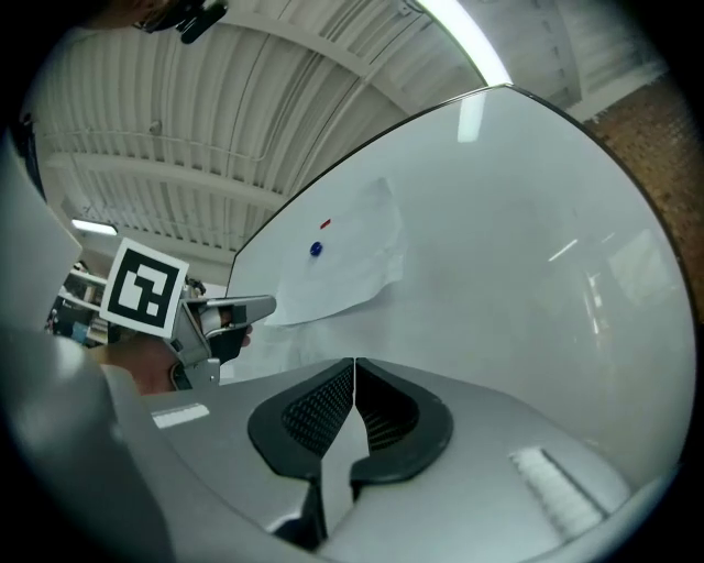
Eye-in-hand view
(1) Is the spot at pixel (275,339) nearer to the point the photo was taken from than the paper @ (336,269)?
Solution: no
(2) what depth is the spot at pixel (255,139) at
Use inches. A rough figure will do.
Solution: ~42 inches
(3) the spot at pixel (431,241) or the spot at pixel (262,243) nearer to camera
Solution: the spot at pixel (431,241)
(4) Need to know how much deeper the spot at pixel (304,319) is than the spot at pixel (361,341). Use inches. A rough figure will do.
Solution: ~3 inches
